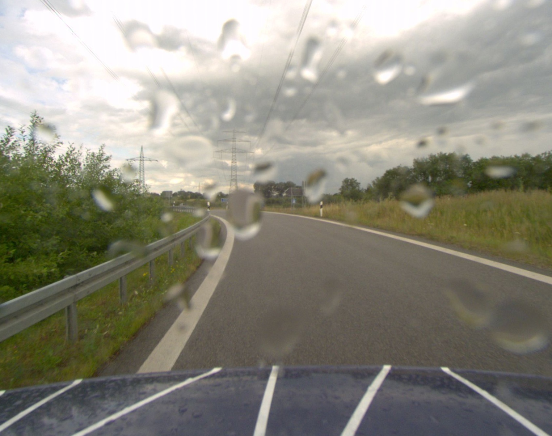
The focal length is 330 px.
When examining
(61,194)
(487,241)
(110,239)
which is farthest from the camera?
(487,241)

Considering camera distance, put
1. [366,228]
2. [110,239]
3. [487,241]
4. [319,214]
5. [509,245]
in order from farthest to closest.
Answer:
1. [319,214]
2. [366,228]
3. [487,241]
4. [509,245]
5. [110,239]

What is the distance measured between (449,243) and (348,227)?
18.1 feet

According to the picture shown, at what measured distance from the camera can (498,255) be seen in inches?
322

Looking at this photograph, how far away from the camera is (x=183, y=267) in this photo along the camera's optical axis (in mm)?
7473

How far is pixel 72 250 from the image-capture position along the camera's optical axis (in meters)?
6.61

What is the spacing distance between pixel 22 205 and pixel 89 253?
2873 millimetres

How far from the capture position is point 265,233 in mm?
14501

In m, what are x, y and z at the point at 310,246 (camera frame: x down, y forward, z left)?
(0.89, 10.55, -1.09)

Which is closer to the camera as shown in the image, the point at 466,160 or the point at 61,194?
the point at 61,194

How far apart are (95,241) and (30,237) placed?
219cm

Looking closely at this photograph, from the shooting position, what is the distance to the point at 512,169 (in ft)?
155

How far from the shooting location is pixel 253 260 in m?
8.69

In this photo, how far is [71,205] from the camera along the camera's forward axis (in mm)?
6605

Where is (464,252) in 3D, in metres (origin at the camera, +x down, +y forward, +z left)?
(0.87, 8.50, -4.83)

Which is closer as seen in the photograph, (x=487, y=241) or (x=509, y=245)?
(x=509, y=245)

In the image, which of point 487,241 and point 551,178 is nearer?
point 487,241

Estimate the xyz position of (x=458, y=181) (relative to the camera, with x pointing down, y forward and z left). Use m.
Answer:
(-5.55, 49.18, -27.47)

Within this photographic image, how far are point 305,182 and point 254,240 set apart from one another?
84.2ft

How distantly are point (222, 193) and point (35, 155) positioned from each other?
6119 cm

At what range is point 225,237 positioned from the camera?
1384cm

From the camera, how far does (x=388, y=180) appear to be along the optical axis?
57.4m

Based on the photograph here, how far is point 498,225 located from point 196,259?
1128 centimetres
